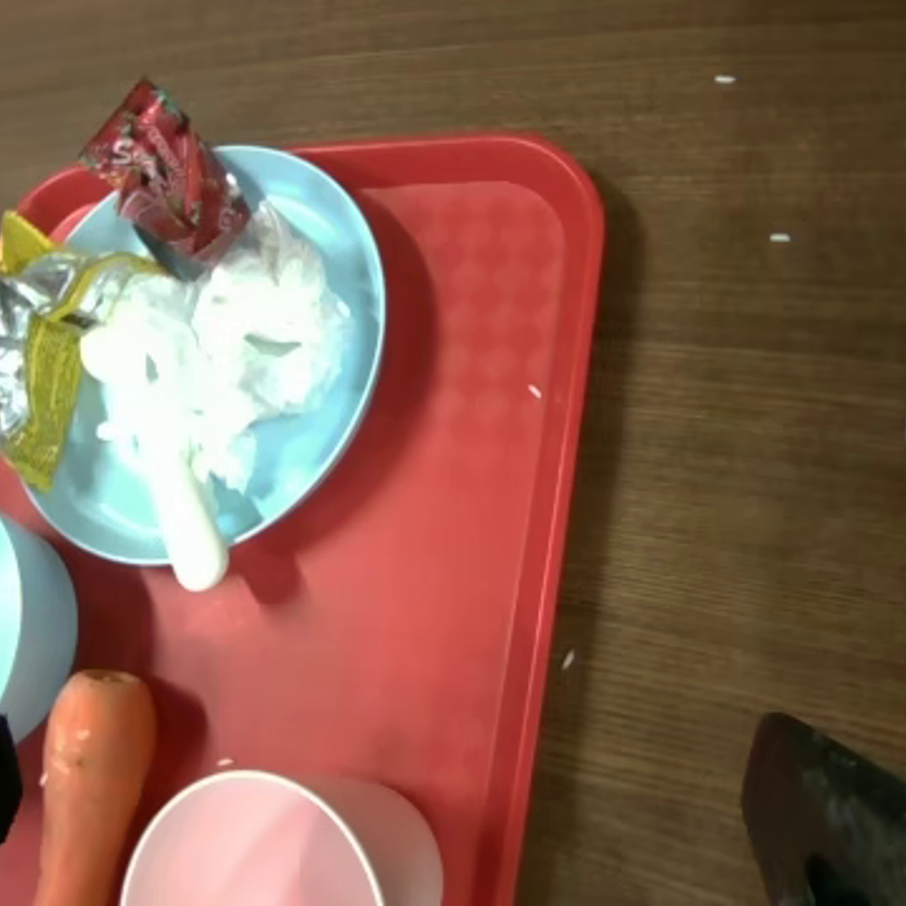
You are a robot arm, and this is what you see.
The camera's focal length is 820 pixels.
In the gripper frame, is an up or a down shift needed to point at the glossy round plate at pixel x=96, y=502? Down
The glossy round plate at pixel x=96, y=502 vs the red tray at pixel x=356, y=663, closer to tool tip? The red tray
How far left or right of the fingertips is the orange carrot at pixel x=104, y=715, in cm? 9.6 cm left
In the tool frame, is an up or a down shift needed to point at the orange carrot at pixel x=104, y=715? Down
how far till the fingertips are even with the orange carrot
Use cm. 15.1 cm
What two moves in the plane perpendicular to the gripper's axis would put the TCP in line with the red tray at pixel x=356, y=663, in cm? 0.7 cm left; 12.2 cm down
